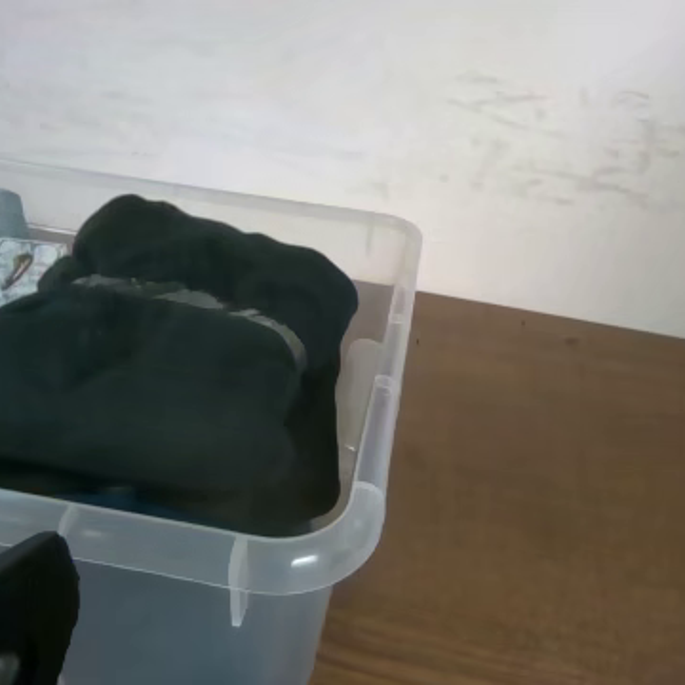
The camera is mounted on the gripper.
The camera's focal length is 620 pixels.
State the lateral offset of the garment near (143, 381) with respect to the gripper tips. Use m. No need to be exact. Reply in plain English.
Compared with the fingertips, the garment near (143, 381) sits off to the side by 0.07 meters left.
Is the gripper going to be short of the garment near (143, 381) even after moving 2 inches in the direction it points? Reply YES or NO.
YES
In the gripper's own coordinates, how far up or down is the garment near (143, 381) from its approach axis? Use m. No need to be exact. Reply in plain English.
The up/down offset of the garment near (143, 381) from the tool axis, in gripper coordinates, is 0.02 meters down.
